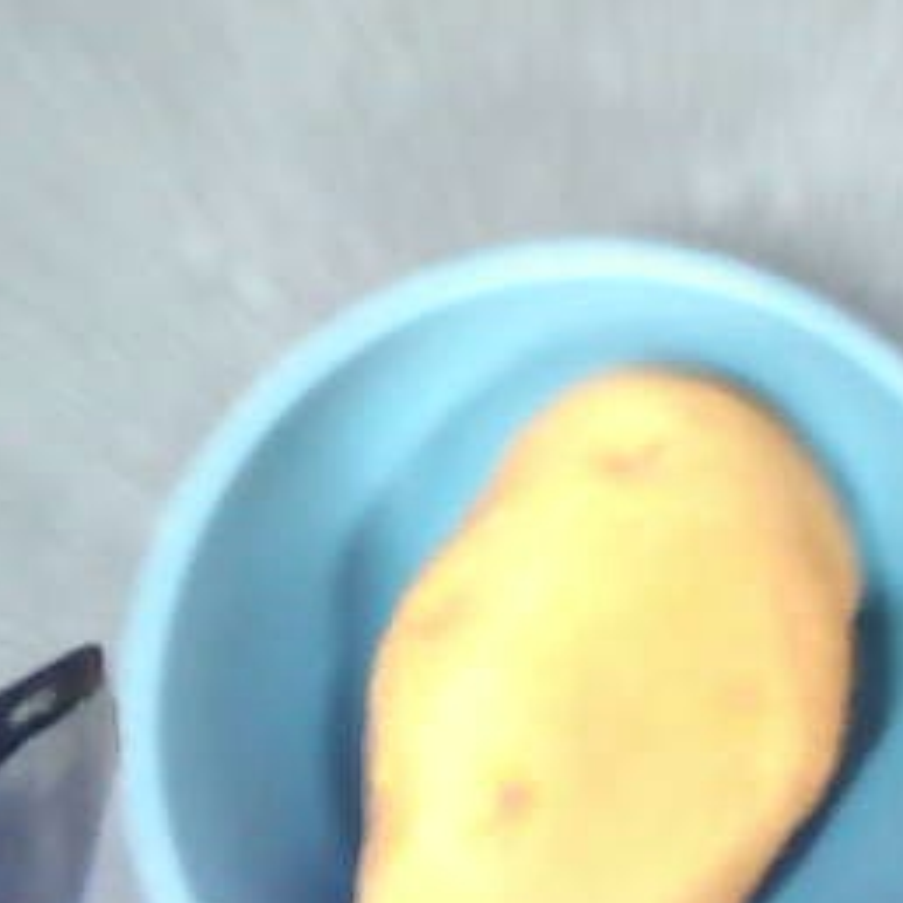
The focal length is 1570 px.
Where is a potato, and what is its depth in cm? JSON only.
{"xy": [614, 666], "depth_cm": 20.3}
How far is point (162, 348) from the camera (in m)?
0.278
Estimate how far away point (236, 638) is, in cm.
22.8
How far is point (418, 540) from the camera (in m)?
0.259
